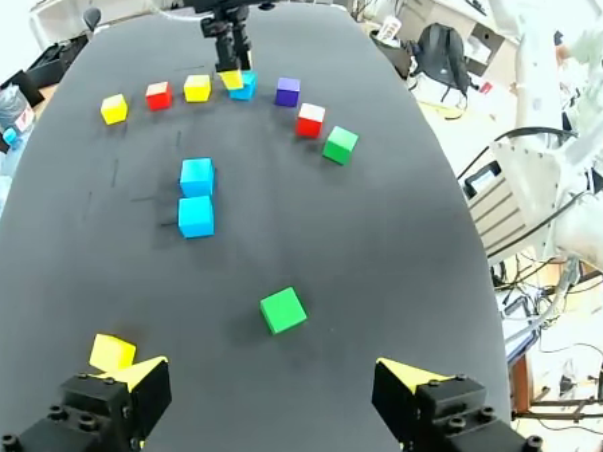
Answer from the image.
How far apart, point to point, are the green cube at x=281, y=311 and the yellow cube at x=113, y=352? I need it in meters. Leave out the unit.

0.151

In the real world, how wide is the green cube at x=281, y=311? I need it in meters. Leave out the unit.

0.035

